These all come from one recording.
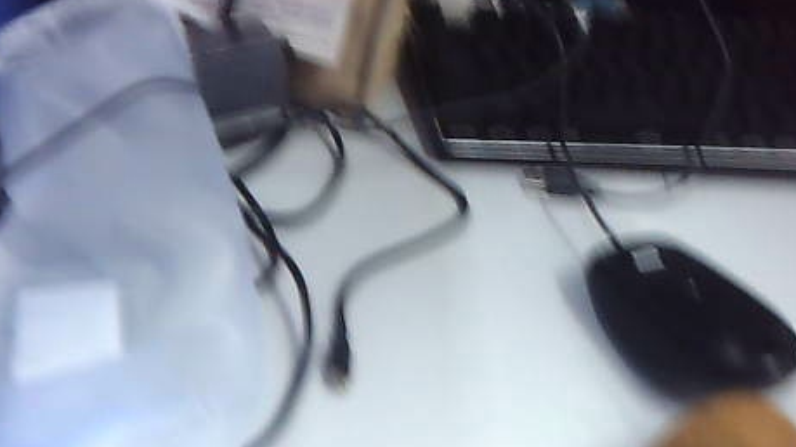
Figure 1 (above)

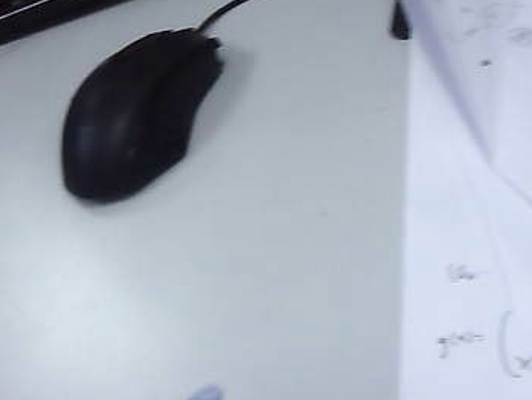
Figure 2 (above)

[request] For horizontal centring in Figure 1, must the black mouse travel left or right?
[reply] left
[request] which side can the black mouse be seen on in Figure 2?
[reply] left
